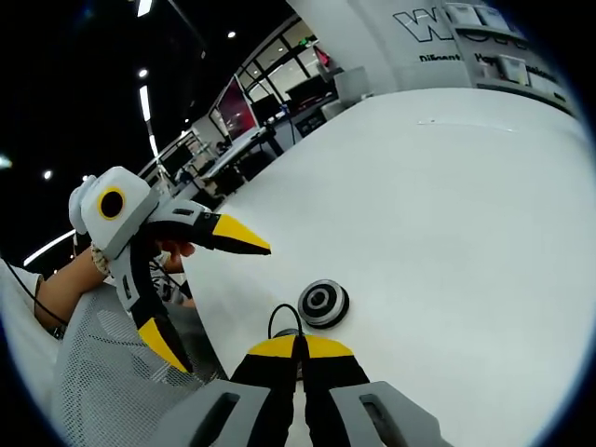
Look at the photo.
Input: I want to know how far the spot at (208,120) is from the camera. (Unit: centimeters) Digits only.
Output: 422.0
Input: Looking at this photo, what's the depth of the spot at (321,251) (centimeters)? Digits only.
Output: 22.5
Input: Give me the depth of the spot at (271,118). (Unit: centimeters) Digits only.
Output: 221.5
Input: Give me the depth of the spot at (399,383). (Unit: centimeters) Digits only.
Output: 9.5
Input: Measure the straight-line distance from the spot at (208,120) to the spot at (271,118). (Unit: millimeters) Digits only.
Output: 3322
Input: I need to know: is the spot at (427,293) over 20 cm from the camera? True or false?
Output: false
